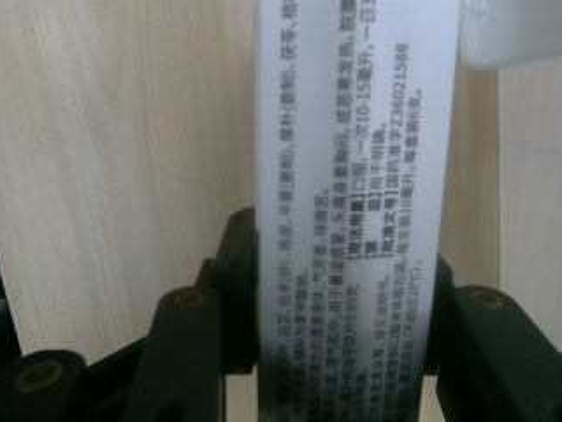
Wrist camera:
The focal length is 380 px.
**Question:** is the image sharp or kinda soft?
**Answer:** It's a bit soft and grainy, though much of the larger print can still be read.

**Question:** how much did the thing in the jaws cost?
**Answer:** I can't tell what it cost from the photo.

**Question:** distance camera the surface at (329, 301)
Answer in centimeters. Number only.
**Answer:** 6.6

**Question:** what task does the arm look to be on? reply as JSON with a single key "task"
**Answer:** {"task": "holding a printed box in the gripper"}

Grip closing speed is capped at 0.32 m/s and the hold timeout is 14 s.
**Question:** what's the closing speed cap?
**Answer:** The closing speed cap is 0.32 m/s.

